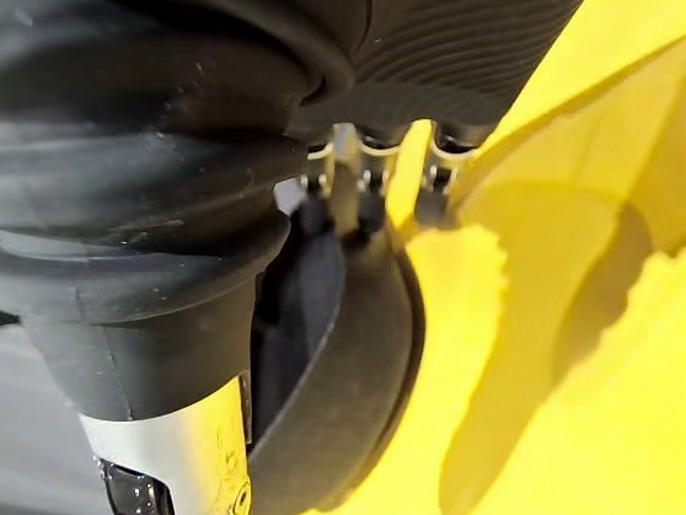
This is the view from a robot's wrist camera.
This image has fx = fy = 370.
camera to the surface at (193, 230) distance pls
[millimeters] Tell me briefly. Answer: The depth of the surface at (193, 230) is 58 mm.
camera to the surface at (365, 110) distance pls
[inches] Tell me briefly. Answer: The range from the camera to the surface at (365, 110) is 3.8 in.
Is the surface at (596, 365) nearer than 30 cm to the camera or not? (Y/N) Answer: Y
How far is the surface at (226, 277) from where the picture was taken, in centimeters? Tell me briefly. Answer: The range from the camera to the surface at (226, 277) is 6.3 cm.
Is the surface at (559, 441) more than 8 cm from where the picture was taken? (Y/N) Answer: Y
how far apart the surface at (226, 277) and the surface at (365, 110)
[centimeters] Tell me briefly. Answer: The straight-line distance between the surface at (226, 277) and the surface at (365, 110) is 6.0 cm.
